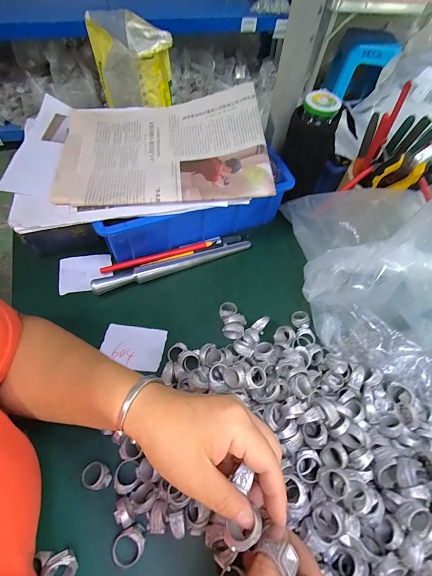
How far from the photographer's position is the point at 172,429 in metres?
0.20

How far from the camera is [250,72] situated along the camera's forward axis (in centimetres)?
168.5

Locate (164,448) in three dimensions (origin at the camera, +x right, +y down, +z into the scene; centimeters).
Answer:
(-3.5, 10.9, 19.9)

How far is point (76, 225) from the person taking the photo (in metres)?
0.37

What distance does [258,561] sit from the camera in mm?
190

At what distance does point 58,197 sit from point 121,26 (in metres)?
1.70

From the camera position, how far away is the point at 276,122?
0.46m

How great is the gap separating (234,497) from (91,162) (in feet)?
1.36

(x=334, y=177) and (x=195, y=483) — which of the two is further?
(x=334, y=177)

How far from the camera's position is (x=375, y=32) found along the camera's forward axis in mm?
1726

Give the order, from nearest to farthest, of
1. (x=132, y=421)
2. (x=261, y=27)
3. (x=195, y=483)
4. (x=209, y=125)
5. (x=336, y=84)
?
(x=195, y=483), (x=132, y=421), (x=209, y=125), (x=261, y=27), (x=336, y=84)

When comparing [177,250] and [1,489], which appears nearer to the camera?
[1,489]

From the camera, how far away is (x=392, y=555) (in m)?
0.24

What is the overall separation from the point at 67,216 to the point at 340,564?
1.492ft

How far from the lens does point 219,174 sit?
39.4 centimetres

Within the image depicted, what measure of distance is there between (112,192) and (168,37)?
1.22 meters

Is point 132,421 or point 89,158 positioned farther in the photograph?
point 89,158

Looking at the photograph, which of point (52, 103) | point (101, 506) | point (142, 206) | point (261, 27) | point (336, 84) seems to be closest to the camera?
point (101, 506)

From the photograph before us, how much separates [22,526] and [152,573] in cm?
12.7

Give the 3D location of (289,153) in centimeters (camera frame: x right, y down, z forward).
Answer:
(12.0, -21.9, 47.7)

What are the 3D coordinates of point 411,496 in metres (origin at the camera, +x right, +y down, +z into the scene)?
(0.174, 0.186, 0.260)

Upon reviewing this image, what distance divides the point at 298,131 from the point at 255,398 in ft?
1.23

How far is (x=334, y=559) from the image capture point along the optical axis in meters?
0.25
